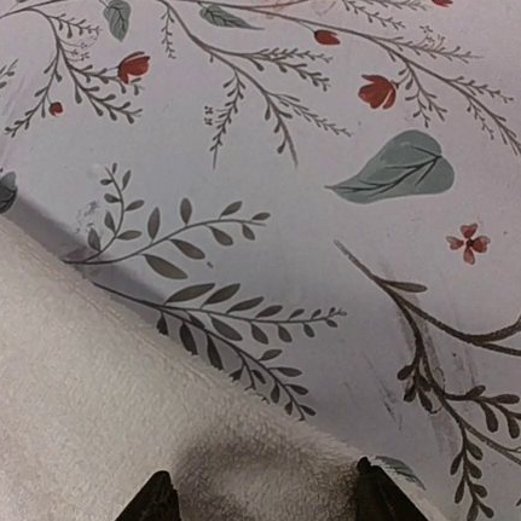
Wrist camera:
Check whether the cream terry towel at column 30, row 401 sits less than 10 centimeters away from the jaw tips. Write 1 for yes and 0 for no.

1

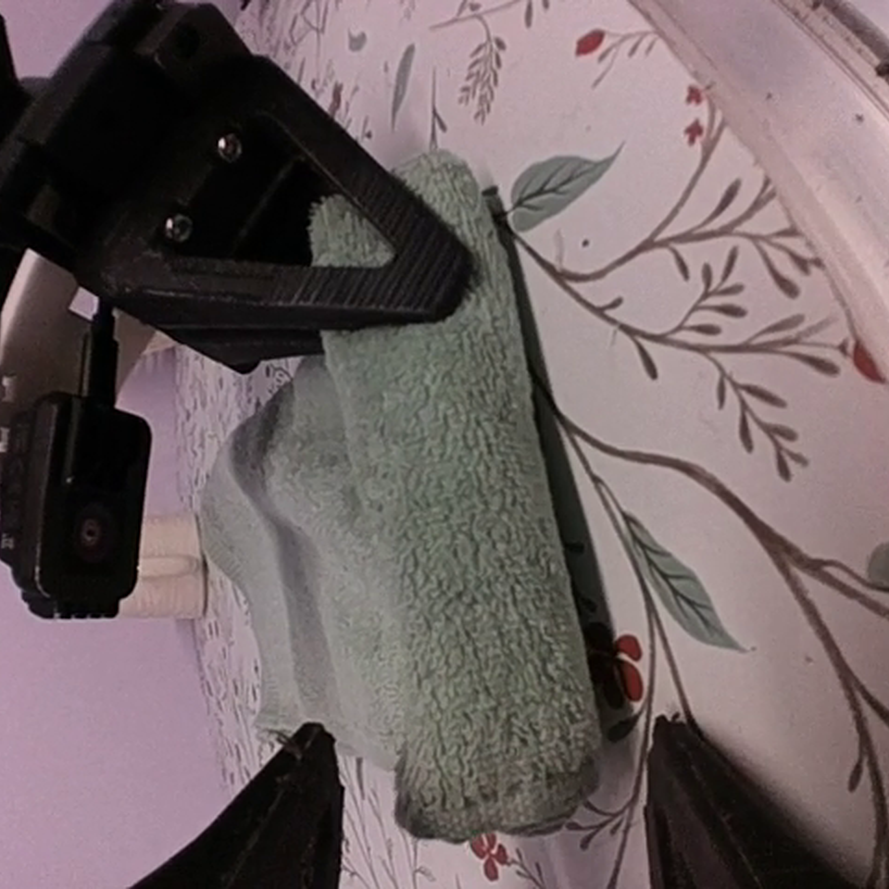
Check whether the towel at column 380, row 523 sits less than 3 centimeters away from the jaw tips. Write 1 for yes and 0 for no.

0

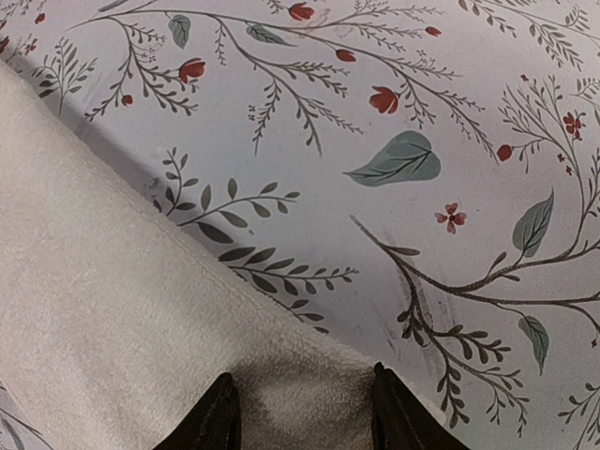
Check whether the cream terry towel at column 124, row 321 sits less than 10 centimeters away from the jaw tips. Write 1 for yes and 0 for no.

1

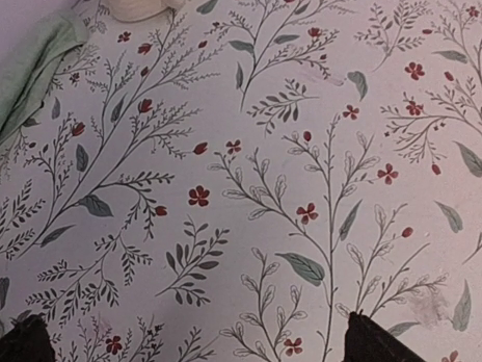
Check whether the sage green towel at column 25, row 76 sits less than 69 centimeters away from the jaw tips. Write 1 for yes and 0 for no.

1

